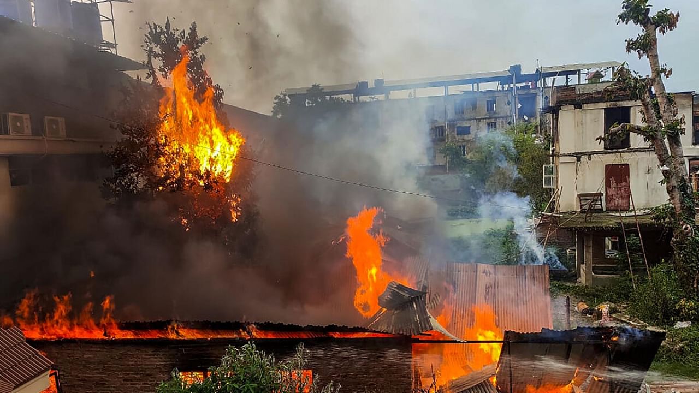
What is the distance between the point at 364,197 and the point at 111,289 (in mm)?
12327

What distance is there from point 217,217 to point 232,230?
68 cm

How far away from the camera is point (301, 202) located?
2091 cm

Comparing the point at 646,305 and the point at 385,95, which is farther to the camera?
the point at 385,95

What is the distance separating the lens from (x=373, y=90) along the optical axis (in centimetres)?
2975

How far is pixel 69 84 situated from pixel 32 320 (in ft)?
25.9

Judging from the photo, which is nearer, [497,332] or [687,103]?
[497,332]

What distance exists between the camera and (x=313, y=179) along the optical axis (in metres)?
22.1

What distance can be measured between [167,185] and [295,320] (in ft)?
25.1

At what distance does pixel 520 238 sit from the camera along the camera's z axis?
69.0 ft

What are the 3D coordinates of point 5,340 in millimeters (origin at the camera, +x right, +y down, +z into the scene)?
(-4339, 1820, 5867)

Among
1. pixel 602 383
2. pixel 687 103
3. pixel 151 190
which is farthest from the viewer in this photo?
pixel 687 103

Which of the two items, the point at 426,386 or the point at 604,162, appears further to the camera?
the point at 604,162

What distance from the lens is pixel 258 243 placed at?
16.6m

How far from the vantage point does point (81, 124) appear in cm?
1545

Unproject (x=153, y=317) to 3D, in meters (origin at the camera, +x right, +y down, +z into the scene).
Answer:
(-4.40, 2.71, 10.45)

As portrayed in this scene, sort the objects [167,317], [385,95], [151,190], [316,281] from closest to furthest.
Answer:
[167,317]
[316,281]
[151,190]
[385,95]

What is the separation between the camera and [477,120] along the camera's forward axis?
38562 mm

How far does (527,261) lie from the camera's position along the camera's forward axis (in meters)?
19.8

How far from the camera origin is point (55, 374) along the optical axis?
842 cm

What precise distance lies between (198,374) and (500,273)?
708 cm

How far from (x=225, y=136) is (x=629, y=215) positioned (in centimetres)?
1620

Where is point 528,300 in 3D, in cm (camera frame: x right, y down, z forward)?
(409, 237, 1061)
